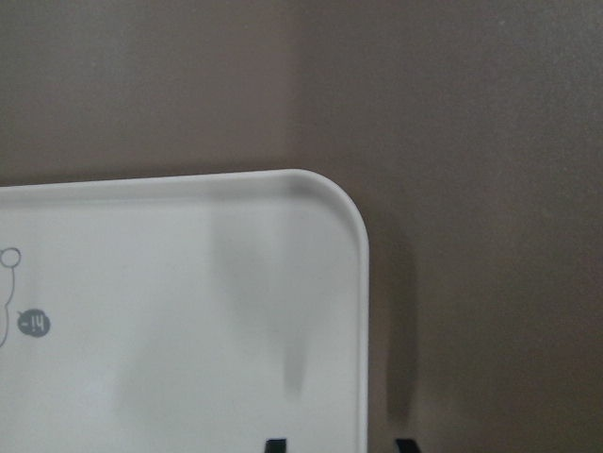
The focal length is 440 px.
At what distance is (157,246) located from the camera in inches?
8.86

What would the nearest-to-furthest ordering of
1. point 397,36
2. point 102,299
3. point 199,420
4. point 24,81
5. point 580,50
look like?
point 580,50, point 397,36, point 199,420, point 102,299, point 24,81

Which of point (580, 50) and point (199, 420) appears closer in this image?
point (580, 50)

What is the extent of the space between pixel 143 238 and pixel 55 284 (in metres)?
0.07

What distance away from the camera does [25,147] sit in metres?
0.27

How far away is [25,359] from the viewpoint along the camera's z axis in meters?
0.26

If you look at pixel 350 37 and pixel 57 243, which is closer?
pixel 350 37

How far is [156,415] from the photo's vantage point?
219 millimetres

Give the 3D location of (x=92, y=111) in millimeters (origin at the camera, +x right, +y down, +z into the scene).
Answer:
(-121, -65, 250)

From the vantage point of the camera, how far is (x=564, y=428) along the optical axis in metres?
0.15

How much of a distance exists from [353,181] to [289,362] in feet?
0.28

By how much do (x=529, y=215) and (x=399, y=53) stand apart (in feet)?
0.28

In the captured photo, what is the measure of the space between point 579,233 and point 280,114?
13.1cm

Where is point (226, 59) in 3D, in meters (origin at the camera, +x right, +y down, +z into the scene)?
(-0.038, -0.082, 0.216)

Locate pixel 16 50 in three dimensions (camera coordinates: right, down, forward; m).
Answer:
(-0.186, -0.113, 0.281)

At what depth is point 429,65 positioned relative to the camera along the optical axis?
0.18m

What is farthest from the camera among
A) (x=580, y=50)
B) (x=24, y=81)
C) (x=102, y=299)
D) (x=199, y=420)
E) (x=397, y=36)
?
(x=24, y=81)

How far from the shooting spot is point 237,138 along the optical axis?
8.29 inches

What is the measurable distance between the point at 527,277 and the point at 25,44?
0.32 meters

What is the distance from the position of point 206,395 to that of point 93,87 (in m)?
0.18

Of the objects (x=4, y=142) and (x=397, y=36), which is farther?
(x=4, y=142)

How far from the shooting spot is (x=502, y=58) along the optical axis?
6.57 inches

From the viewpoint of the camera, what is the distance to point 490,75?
0.17 m
